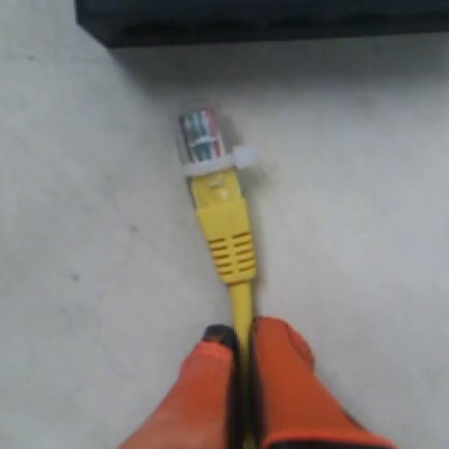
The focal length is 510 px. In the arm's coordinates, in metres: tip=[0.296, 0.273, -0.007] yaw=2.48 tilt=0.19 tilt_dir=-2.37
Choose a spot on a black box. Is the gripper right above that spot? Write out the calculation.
Black box: at (119, 22)
Going straight down, the gripper lands at: (244, 365)
Error right in the image ≈ -0.025 m
Error up in the image ≈ 0.073 m
Image right, in the arm's axes = (cos(yaw), sin(yaw)) = (cos(2.48), sin(2.48)) = (-0.789, 0.614)
Image up, in the arm's axes = (-sin(yaw), cos(yaw)) = (-0.614, -0.789)
Move = error right * image right + error up * image up = -0.025 * (-0.789, 0.614) + 0.073 * (-0.614, -0.789) = (-0.025, -0.073) m
Goal = tip + move = (0.296, 0.273) + (-0.025, -0.073) = (0.271, 0.200) m
Distance to move = sqrt((-0.025)^2 + (-0.073)^2) = 0.077 m
Lined up (within 0.02 m)? 0.077 >= 0.02, so no
